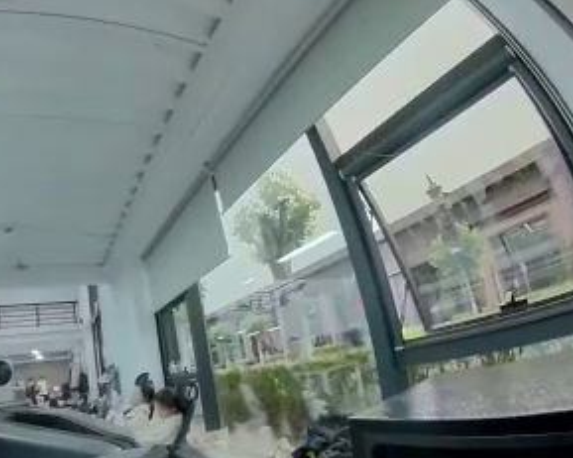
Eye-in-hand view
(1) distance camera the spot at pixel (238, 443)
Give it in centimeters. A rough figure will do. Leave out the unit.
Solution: 186
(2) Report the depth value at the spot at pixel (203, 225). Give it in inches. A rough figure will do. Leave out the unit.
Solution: 87
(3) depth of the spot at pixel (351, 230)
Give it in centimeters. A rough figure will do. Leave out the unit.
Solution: 135
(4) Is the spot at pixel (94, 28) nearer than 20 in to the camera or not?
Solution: no
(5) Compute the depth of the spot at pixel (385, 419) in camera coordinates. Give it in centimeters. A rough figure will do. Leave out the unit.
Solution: 35
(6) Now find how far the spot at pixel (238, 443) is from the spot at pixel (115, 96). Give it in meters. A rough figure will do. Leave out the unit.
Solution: 2.59
